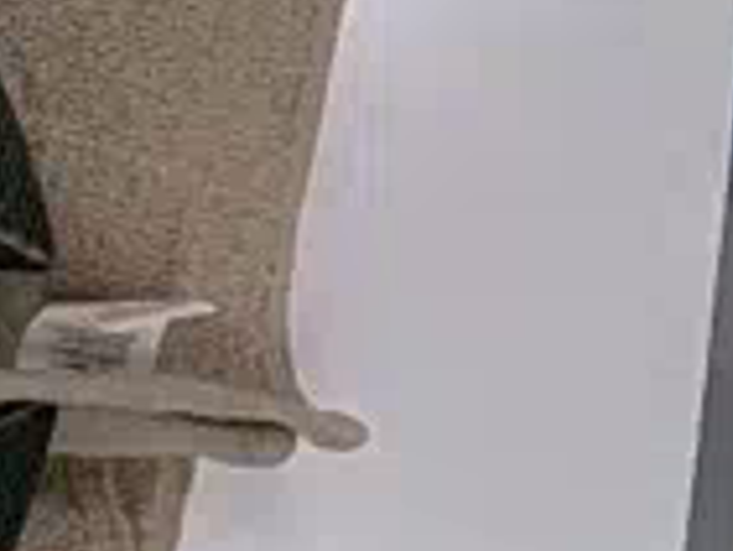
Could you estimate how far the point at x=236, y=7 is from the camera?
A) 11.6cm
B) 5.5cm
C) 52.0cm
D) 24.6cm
D
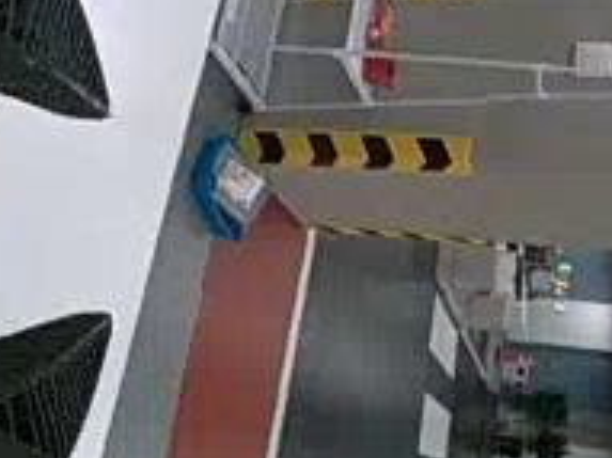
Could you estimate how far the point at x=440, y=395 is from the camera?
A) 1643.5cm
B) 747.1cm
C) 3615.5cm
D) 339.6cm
B
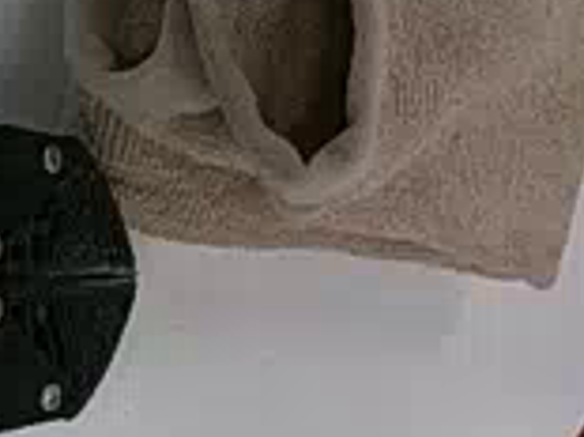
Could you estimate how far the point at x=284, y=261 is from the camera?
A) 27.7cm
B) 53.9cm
A
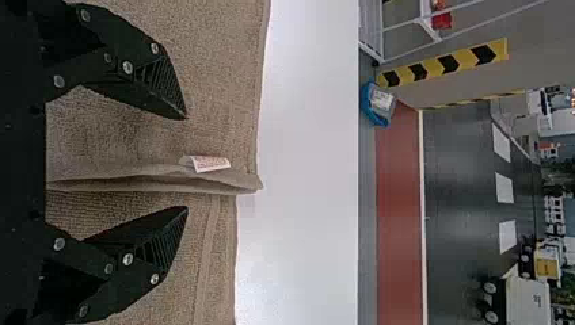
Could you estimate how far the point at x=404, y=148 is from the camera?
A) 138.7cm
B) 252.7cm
B
